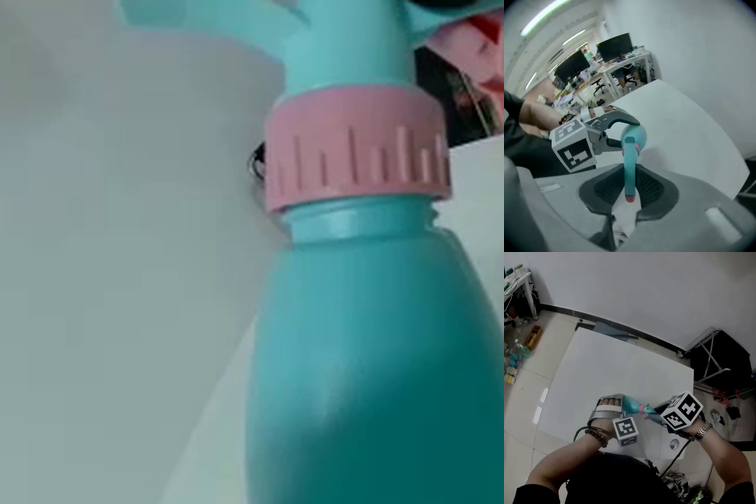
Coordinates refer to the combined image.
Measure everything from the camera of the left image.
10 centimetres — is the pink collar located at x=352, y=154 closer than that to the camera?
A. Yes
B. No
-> A
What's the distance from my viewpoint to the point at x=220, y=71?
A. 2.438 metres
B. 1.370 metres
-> B
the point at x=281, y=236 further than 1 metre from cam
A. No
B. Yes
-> B
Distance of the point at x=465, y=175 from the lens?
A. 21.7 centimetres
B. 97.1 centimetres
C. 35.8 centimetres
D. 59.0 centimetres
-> C
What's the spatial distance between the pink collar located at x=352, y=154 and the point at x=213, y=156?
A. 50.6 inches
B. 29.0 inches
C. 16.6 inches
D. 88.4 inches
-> A
